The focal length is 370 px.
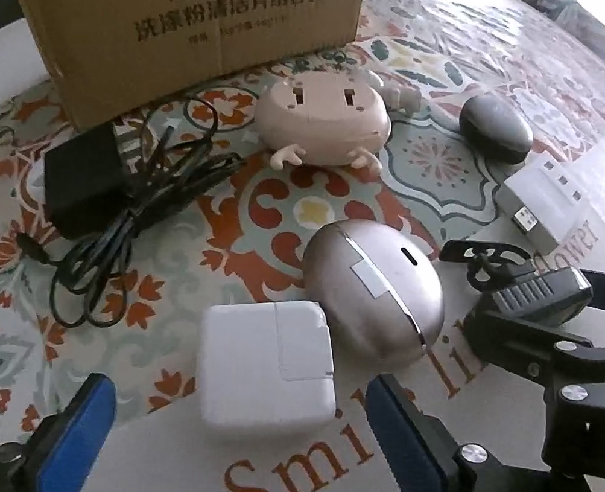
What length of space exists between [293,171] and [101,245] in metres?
0.11

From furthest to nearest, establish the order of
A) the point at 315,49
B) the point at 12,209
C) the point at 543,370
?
the point at 315,49, the point at 12,209, the point at 543,370

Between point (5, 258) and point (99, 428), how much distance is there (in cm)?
12.9

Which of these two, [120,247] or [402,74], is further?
[402,74]

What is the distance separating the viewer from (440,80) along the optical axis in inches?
10.88

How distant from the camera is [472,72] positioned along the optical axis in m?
0.30

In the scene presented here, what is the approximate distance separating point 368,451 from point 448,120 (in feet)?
0.72

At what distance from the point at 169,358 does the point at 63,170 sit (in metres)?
0.10

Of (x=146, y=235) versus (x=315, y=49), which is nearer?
(x=146, y=235)

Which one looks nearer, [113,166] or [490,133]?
[113,166]

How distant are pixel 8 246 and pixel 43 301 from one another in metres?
0.05

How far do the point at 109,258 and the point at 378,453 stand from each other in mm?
130

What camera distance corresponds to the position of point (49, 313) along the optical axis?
0.449 feet

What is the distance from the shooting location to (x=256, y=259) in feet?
0.54

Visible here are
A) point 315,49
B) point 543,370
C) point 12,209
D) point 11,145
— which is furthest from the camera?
point 315,49

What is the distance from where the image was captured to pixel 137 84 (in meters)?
0.20

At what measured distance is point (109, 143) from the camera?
16.0 cm

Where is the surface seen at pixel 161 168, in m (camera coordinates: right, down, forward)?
(-0.072, -0.042, 0.182)

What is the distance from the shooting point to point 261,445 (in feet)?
0.40

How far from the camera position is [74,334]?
0.13 metres

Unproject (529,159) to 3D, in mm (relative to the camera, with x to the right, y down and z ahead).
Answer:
(171, -66, 234)

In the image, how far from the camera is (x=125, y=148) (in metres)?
0.20

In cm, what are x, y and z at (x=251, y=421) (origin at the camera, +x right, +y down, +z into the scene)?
(-1.4, 5.2, 10.1)
